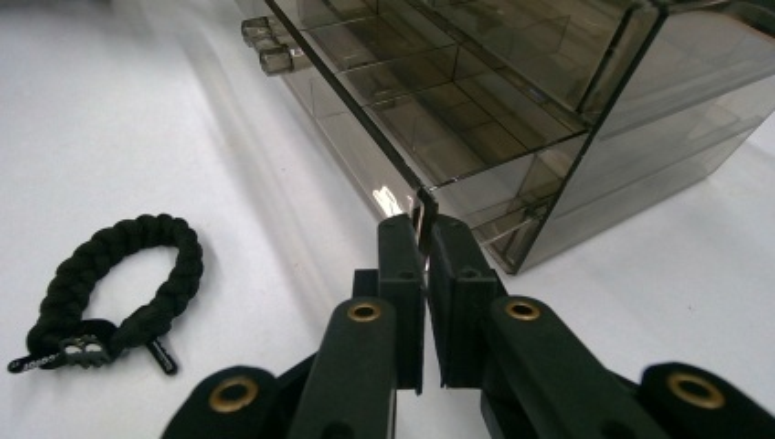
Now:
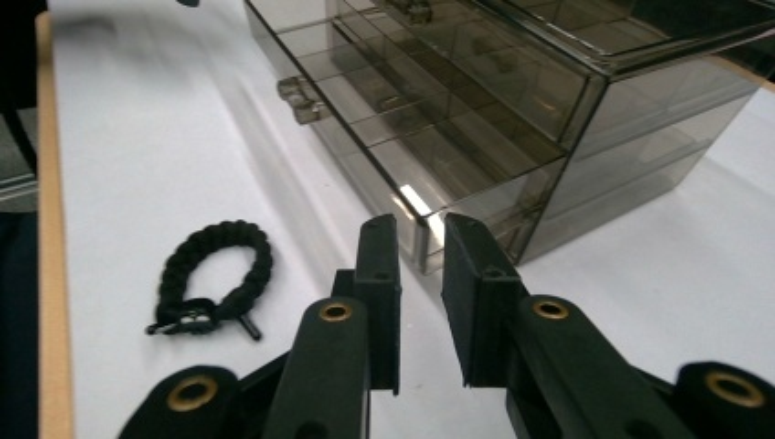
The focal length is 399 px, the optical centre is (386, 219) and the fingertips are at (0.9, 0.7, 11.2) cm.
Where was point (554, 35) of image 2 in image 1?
out of view
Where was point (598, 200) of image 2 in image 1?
[620, 192]
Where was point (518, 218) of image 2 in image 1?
[518, 215]
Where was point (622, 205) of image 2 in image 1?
[645, 199]
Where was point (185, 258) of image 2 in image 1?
[88, 263]
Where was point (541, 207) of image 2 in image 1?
[550, 201]
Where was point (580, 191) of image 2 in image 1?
[600, 180]
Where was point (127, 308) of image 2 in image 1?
[2, 330]
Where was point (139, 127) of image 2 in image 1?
[63, 94]
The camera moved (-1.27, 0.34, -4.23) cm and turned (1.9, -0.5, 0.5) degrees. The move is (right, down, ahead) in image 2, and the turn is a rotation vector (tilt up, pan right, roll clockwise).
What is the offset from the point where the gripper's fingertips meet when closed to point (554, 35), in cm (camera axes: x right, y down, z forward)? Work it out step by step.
Match in image 1: out of view, so can't triangulate
Depth by eye ≈ 13.9 cm
Right of the camera = (x − centre x) × depth ÷ focal length = (554 − 386) × 13.9 ÷ 399 = 5.9 cm
Down from the camera = (y − centre y) × depth ÷ focal length = (35 − 219) × 13.9 ÷ 399 = -6.4 cm
From the fingertips = (right, down, depth) − fingertips = (5.9, -6.4, 13.9) − (0.9, 0.7, 11.2) = (5.0, -7.1, 2.7) cm
If I closed now, would that point be between the fingertips? no
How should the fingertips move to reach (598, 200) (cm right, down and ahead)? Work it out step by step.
Match in image 1: (620, 192)
Lens distortion: small
With the camera's turn undone = (620, 192) rotated by (-1.9, 0.5, -0.5) degrees = (624, 203)
Disparity in x = 624 − 598 = 26 px
Pixels from centre = 624 − 386 = 238 px
Depth = (focal length × move right − pixels from centre × move ahead) ÷ disparity = (399 × (-1.27) − 238 × (-4.23)) ÷ 26 = (-506.73 − (-1006.74)) ÷ 26 = 500.01 ÷ 26 = 19.2 cm
Right of the camera = (x − centre x) × depth ÷ focal length = (598 − 386) × 19.2 ÷ 399 = 10.2 cm
Down from the camera = (y − centre y) × depth ÷ focal length = (200 − 219) × 19.2 ÷ 399 = -0.9 cm
From the fingertips = (right, down, depth) − fingertips = (10.2, -0.9, 19.2) − (0.9, 0.7, 11.2) = (9.3, -1.6, 8.0) cm
If I closed now, would that point be between the fingertips? no
